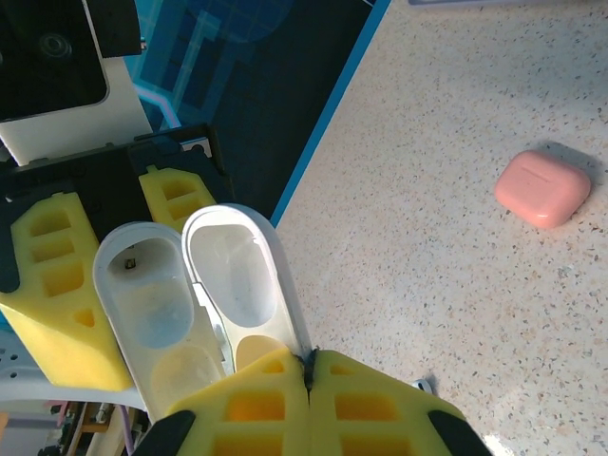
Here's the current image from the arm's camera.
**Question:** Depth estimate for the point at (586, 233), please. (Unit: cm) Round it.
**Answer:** Depth: 23 cm.

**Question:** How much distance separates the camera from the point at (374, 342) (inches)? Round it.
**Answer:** Roughly 15 in.

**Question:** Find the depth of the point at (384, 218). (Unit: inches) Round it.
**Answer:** 16 in or so.

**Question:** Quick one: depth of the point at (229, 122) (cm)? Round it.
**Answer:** 65 cm, roughly.

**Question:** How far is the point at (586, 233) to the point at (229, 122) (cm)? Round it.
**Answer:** Looks like 56 cm.

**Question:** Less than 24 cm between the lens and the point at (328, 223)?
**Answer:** no

